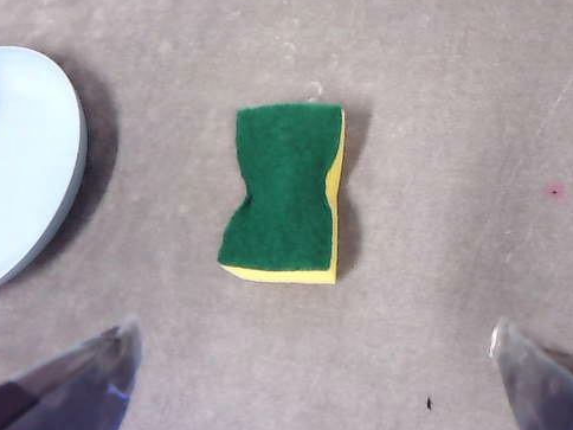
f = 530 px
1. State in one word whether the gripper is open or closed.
Open
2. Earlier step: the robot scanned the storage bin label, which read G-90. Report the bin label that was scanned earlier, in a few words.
Bin label G-90
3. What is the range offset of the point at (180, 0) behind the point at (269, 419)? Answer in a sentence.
Along the optical axis, the point at (180, 0) is offset behind the point at (269, 419) by 122 mm.
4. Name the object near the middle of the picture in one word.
Sponge
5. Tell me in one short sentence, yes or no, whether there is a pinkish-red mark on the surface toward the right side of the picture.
Yes, there is a pinkish-red mark on the right.
